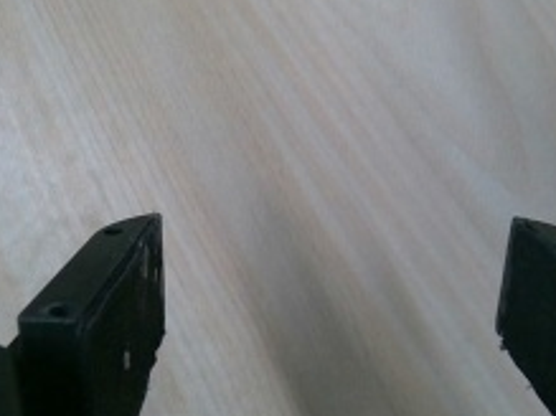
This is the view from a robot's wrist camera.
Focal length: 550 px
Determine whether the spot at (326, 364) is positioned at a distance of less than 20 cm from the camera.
Yes.
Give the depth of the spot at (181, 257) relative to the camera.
14.9 cm.
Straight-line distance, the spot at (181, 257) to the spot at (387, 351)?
5.9 cm.
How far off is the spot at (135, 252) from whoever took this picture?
8.5 cm.
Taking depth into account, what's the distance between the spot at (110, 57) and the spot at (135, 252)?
9.5 cm.
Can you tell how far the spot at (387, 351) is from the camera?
14.1 cm.
